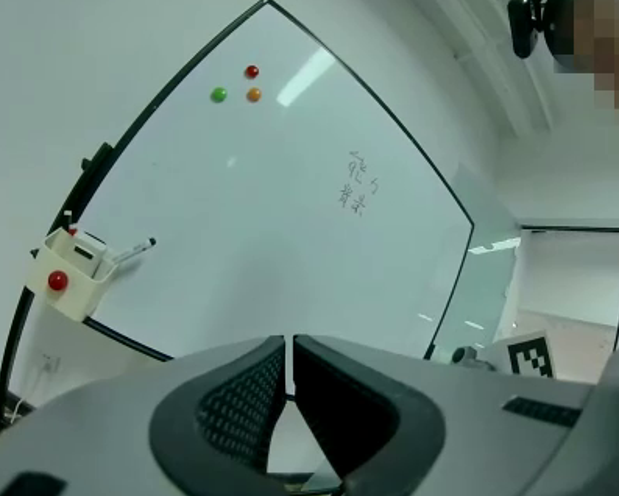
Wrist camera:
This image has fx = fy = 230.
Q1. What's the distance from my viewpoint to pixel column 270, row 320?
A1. 54.6 centimeters.

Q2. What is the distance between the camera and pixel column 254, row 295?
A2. 52.0 centimeters.

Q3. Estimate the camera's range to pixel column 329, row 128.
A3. 57.3 centimeters.

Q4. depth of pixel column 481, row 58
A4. 138.9 centimeters.

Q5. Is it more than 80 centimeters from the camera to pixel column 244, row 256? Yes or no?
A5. No.

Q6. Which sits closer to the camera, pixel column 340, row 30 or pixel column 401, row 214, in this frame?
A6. Pixel column 401, row 214.

